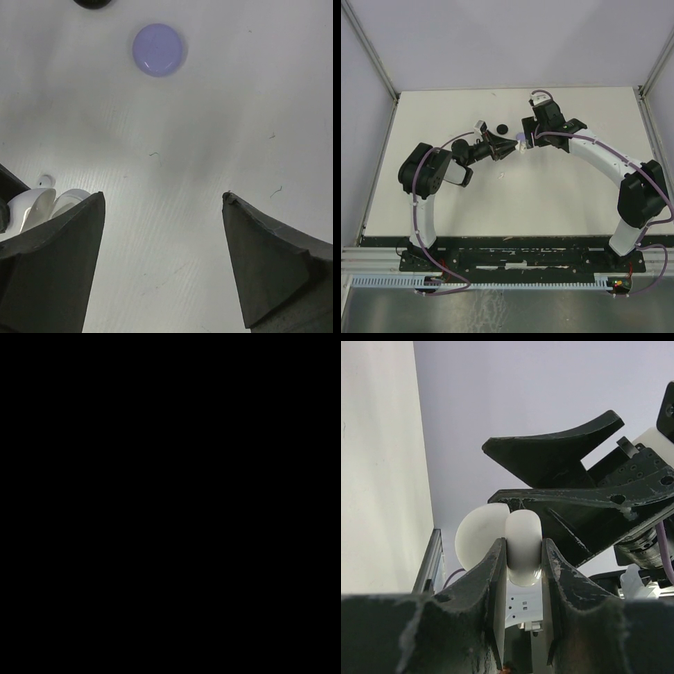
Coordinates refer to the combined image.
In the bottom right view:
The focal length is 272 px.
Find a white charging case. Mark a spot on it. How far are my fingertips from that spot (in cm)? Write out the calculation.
Where the fingertips would meet: at (524, 541), depth: about 14.9 cm
White charging case: at (523, 546), depth: about 13.9 cm
Forward = object depth - fingertip depth = 13.9 - 14.9 = -1.0 cm
Right of the fingertips: about 0.0 cm
Down from the fingertips: about 0.1 cm
Straight-line distance = sqrt(forward^2 + right^2 + down^2) = sqrt((-1.0)^2 + 0.0^2 + 0.1^2) = 1.0 cm
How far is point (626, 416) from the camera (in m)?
0.75
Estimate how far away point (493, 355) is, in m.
0.64
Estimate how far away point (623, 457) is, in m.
0.24
